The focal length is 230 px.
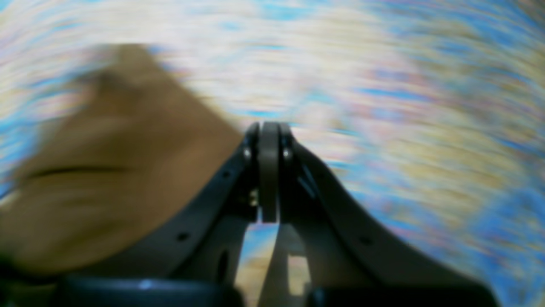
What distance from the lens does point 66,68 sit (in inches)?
9.80

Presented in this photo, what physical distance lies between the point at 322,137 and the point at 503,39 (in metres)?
0.246

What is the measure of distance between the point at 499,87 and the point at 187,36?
0.338 m

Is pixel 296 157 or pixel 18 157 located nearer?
pixel 296 157

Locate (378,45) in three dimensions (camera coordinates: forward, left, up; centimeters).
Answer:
(25.9, -11.9, 12.1)

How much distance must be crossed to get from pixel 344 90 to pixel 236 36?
5.36 inches

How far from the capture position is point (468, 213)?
7.60 inches

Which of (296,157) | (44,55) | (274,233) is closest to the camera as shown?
(296,157)

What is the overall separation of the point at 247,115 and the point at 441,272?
20.0cm

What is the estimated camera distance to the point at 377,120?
226mm

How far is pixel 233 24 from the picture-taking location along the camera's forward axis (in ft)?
0.892

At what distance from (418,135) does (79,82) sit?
34.6 centimetres

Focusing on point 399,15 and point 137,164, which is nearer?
point 137,164

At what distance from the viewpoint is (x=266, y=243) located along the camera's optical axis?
182 millimetres

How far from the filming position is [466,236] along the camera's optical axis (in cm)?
18.7

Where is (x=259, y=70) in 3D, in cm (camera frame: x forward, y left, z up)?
(24.8, 1.3, 8.9)

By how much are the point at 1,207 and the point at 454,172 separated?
1.248 feet

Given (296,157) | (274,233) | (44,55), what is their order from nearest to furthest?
1. (296,157)
2. (274,233)
3. (44,55)

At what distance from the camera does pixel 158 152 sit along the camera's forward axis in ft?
0.682

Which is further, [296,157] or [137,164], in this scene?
[137,164]

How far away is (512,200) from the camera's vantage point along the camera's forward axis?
19.6cm

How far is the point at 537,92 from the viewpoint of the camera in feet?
0.767

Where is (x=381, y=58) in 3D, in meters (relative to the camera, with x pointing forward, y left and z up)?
(0.253, -0.119, 0.104)
